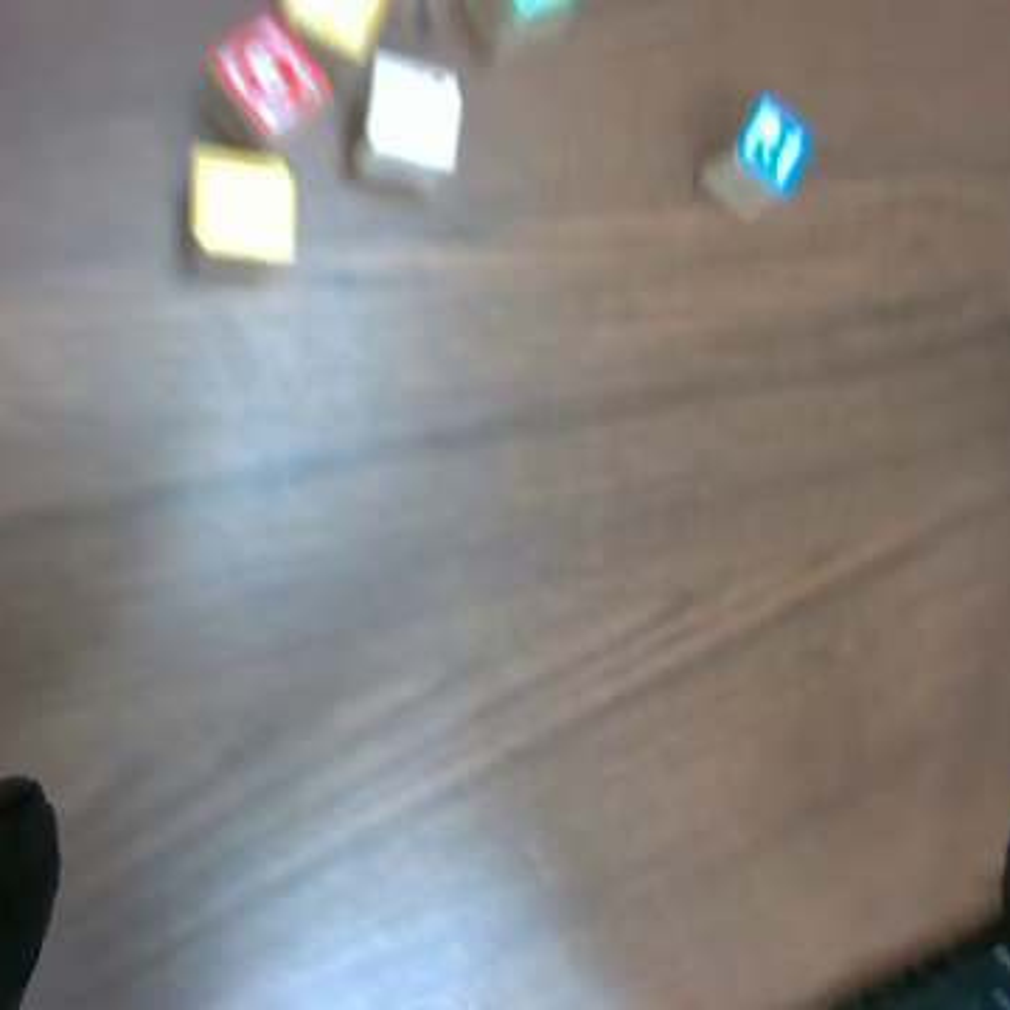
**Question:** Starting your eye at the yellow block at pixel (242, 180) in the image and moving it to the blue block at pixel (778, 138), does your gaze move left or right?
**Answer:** right

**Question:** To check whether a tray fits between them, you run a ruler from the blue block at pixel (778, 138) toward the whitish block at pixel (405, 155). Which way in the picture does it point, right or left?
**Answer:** left

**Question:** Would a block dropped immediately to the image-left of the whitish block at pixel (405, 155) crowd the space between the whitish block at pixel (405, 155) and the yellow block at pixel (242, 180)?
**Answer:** yes

